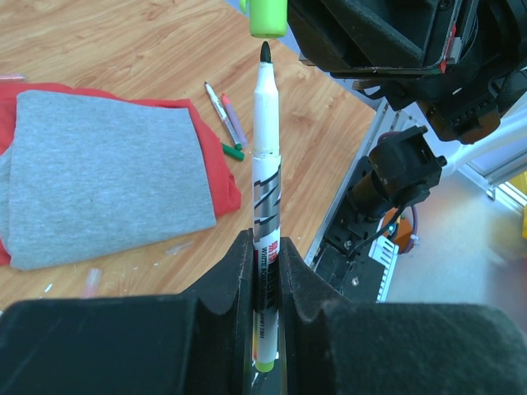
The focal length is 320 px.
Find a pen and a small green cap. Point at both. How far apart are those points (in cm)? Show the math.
Pen: at (266, 158), depth ≈ 10.5 cm
Small green cap: at (268, 14), depth ≈ 9.0 cm
Difference in the image plane ≈ 3.9 cm
Depth difference = 10.5 − 9.0 = 1.5 cm
Straight-line distance = √(difference in the image plane² + depth difference²) = √(3.9² + 1.5²) = 4.2 cm
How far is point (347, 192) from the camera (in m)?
0.506
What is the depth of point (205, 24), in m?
0.585
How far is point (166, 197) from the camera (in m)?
0.361
